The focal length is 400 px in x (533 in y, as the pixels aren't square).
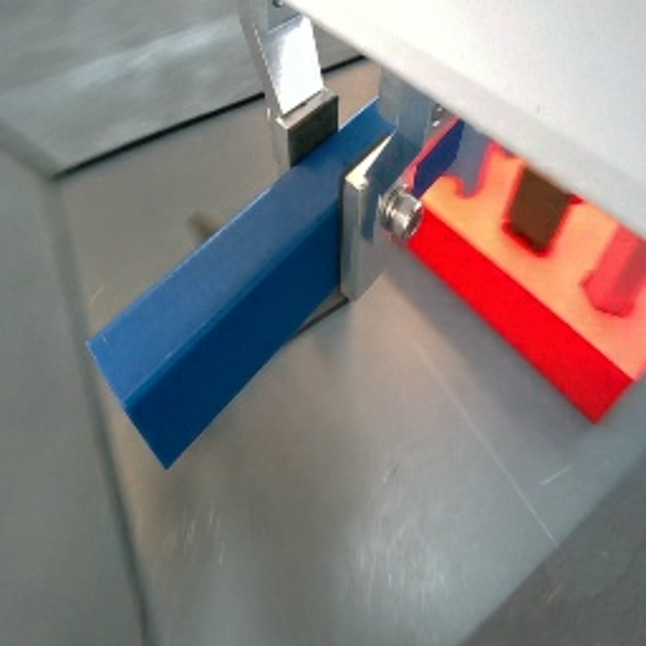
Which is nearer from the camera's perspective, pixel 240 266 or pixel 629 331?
pixel 240 266

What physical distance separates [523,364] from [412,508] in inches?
5.49

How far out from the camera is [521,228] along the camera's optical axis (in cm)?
31.8

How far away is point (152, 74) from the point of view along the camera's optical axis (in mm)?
479

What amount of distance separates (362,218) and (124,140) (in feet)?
1.496

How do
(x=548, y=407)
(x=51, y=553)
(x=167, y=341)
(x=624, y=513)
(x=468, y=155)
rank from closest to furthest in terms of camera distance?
(x=167, y=341) < (x=51, y=553) < (x=624, y=513) < (x=548, y=407) < (x=468, y=155)

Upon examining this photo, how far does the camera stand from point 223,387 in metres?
0.114

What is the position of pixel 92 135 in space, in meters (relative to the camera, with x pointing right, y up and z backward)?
(-0.264, 0.166, -0.460)

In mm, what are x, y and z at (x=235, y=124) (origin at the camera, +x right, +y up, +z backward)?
(-102, 190, -501)

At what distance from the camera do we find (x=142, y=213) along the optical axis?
42.5cm

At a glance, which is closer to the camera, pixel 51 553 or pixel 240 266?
pixel 240 266

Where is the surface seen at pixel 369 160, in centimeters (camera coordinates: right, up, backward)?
(1.5, 3.5, -11.1)

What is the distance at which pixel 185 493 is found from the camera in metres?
0.283

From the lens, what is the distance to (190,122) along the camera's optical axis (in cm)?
49.9

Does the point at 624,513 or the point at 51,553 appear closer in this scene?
the point at 51,553

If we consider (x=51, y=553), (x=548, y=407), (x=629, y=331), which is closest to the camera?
(x=51, y=553)

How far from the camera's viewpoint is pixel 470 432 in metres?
0.302

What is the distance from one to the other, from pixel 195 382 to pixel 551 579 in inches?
9.69

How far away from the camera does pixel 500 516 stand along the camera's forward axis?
0.272 m

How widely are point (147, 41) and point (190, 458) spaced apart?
0.396 metres

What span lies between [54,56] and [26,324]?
276 mm

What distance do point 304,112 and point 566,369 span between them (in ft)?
0.907

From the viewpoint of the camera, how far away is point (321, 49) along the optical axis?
0.551 metres
